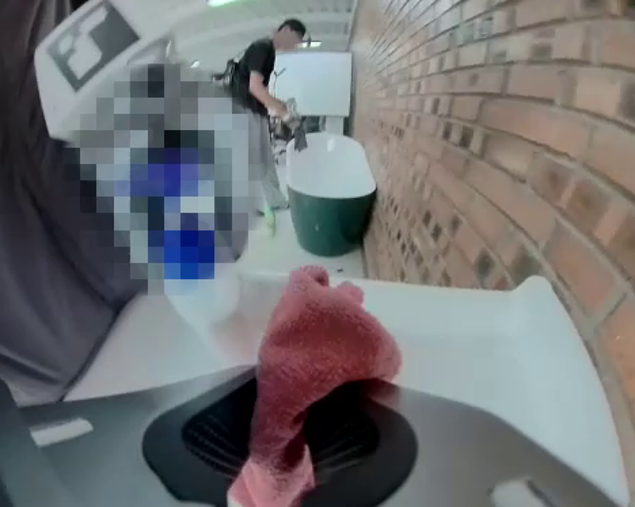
### If you measured from the camera, would the red cloth seen at (319, 358) or the surface at (437, 384) be closer? Reply in plain English. If something is missing from the image, reply none.
In the comparison between the red cloth seen at (319, 358) and the surface at (437, 384), the closer to the camera is the red cloth seen at (319, 358).

